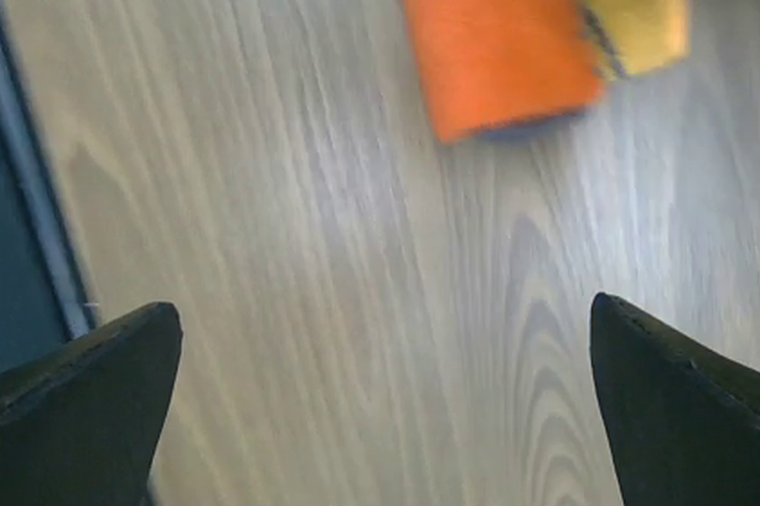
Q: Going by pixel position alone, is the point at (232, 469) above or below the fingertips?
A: below
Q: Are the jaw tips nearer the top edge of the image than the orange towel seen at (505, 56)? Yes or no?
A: no
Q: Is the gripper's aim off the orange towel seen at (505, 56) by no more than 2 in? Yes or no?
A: yes
